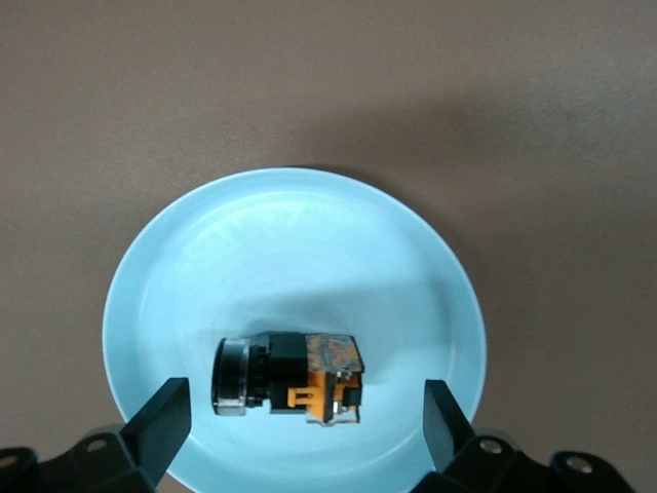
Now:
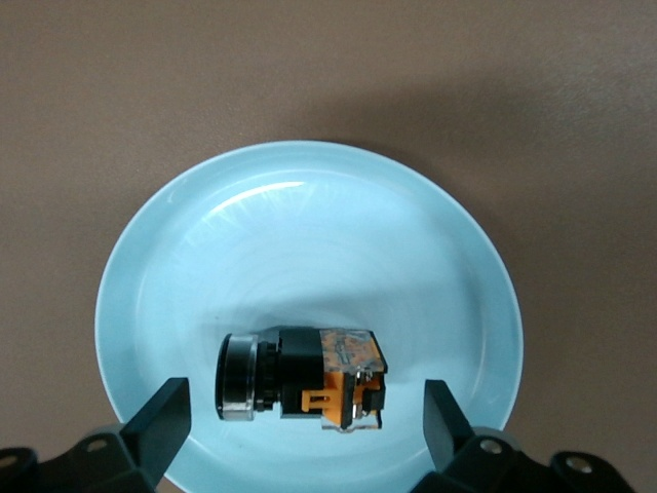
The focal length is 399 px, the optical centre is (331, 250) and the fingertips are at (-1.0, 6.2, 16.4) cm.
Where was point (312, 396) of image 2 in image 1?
[298, 393]
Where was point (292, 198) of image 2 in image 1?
[281, 217]
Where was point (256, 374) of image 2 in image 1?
[247, 374]
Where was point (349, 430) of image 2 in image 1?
[331, 424]
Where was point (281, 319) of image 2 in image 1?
[271, 325]
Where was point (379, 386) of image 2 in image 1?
[357, 384]
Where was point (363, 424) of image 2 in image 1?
[344, 419]
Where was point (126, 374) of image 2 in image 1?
[130, 375]
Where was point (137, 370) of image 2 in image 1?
[139, 371]
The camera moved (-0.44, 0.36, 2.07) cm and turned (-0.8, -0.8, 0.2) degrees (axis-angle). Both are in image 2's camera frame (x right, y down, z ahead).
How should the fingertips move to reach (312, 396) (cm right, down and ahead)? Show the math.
Same point in image 1: (298, 393)
Lens distortion: small
Without the rotation = (298, 393) rotated by (0.8, 0.8, -0.2) degrees = (304, 387)
Disparity in y = 387 - 396 = -9 px, too small to triangulate
Depth ~ 15.5 cm
Right of the camera = (x - centre x) * depth / focal length = (312 - 331) * 15.5 / 399 = -0.7 cm
Down from the camera = (y - centre y) * depth / focal length = (396 - 250) * 15.5 / 399 = 5.7 cm
Offset = (right, down, depth) - fingertips = (-0.7, 5.7, 15.5) - (-1.0, 6.2, 16.4) = (0.3, -0.5, -0.9) cm
Between the fingers? yes
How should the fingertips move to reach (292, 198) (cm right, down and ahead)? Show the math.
Same point in image 1: (281, 217)
Lens distortion: small
Without the rotation = (281, 217) rotated by (0.8, 0.8, -0.2) degrees = (286, 212)
Disparity in y = 212 - 198 = 14 px
Pixels from centre = 212 - 250 = -38 px
Depth = (focal length * move down - pixels from centre * move ahead) / disparity = (399 * 0.36 - (-38) * 2.07) / 14 = (143.64 - (-78.66)) / 14 = 222.3 / 14 = 15.9 cm
Right of the camera = (x - centre x) * depth / focal length = (292 - 331) * 15.9 / 399 = -1.6 cm
Down from the camera = (y - centre y) * depth / focal length = (198 - 250) * 15.9 / 399 = -2.1 cm
Offset = (right, down, depth) - fingertips = (-1.6, -2.1, 15.9) - (-1.0, 6.2, 16.4) = (-0.6, -8.3, -0.5) cm
Between the fingers? no
